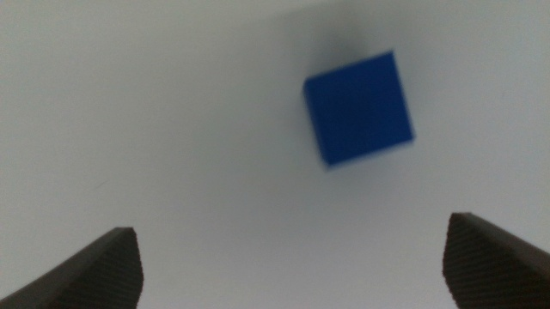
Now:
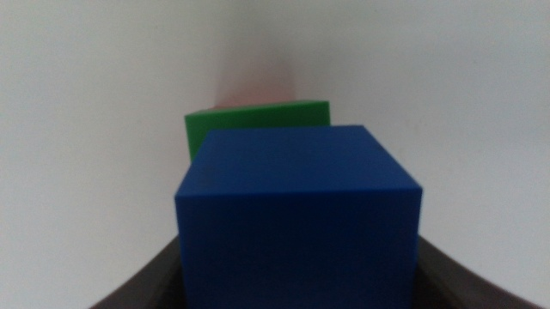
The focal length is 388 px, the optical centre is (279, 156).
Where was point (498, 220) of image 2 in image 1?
out of view
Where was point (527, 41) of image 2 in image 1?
out of view
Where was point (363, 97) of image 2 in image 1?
out of view
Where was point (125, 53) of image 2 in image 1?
out of view
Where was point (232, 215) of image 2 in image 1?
moved
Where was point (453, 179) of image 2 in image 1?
out of view
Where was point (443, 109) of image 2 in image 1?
out of view
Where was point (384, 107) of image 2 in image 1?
out of view
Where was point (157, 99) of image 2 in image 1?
out of view
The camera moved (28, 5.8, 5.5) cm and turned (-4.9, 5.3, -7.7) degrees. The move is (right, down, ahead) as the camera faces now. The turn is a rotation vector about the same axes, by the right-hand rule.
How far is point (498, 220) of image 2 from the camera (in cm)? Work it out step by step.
In image 1: out of view, so can't triangulate
Depth by eye ~ 24.3 cm
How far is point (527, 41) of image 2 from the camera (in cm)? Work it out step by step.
In image 1: out of view, so can't triangulate
Depth by eye ~ 22.7 cm
